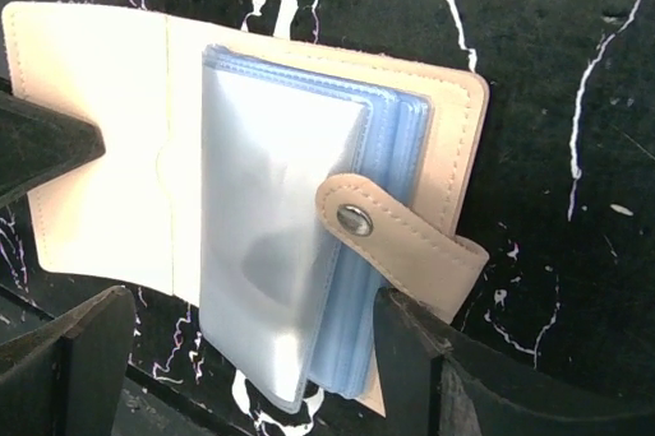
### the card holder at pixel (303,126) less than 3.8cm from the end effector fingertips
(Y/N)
N

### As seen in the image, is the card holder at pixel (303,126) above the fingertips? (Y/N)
Y

